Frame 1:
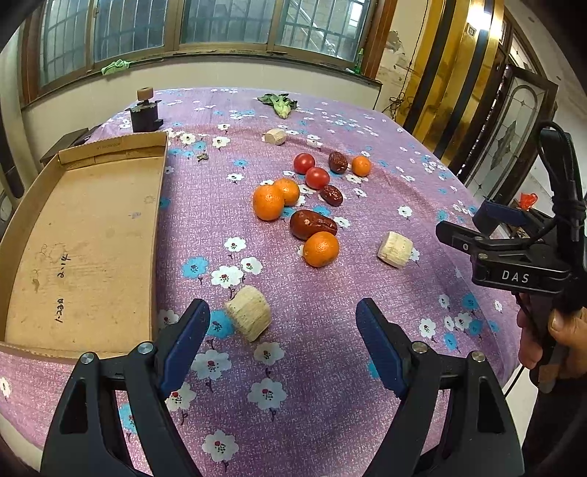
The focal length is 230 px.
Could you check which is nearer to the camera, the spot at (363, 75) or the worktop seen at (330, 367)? the worktop seen at (330, 367)
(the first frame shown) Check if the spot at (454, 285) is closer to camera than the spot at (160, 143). yes
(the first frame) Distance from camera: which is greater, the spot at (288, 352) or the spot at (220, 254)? the spot at (220, 254)
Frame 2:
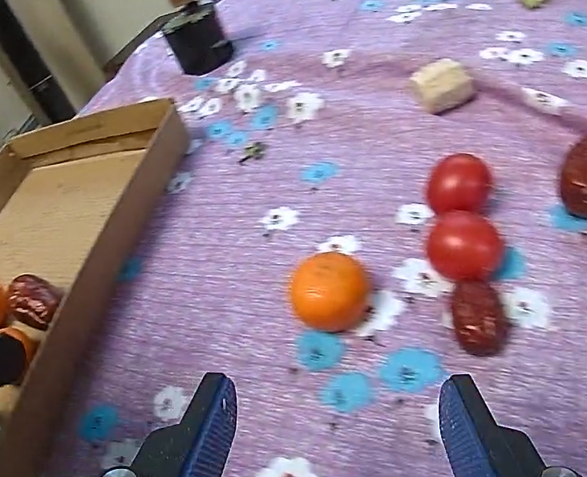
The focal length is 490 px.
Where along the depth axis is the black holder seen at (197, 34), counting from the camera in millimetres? 423 mm
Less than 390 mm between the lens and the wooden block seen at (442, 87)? yes
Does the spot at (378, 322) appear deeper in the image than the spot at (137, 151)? no
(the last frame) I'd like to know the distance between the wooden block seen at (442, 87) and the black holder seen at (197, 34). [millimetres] 255 mm
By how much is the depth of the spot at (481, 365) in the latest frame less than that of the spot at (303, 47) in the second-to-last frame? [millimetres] 958 mm
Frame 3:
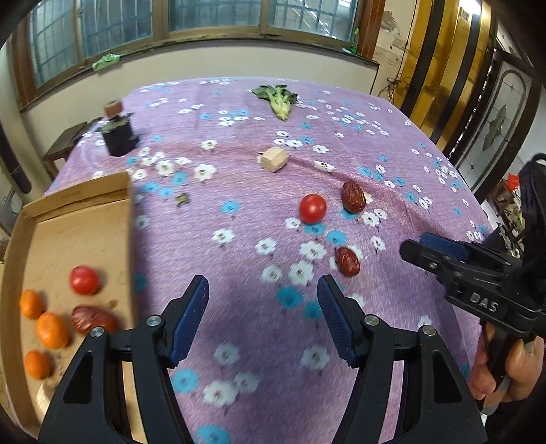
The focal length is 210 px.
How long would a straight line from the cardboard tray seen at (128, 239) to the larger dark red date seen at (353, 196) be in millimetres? 241 mm
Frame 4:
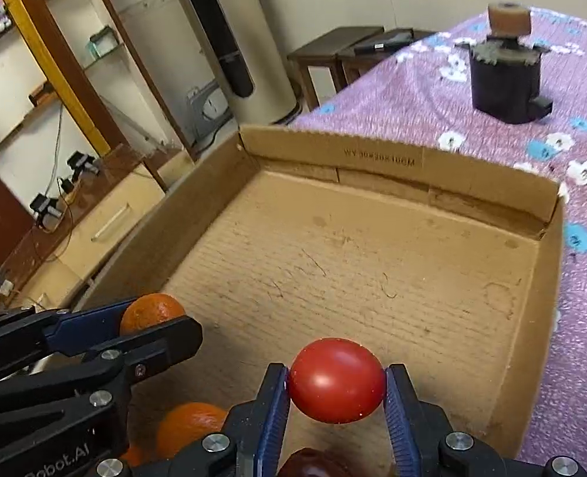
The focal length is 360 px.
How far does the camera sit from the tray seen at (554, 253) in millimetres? 125 mm
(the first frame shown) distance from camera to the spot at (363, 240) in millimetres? 242 mm
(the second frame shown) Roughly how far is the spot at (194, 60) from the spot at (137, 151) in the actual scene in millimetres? 121 mm
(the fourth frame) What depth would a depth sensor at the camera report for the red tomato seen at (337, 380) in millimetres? 101 mm
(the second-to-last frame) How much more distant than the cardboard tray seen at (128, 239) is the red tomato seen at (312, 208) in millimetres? 51 mm
